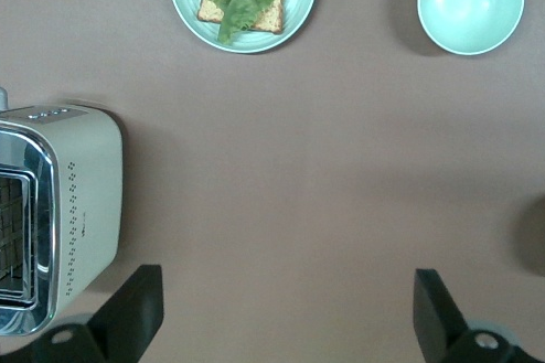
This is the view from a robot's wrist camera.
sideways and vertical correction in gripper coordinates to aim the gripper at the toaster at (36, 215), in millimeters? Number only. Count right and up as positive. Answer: (-298, -58)
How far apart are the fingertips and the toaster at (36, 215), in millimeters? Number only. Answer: 426
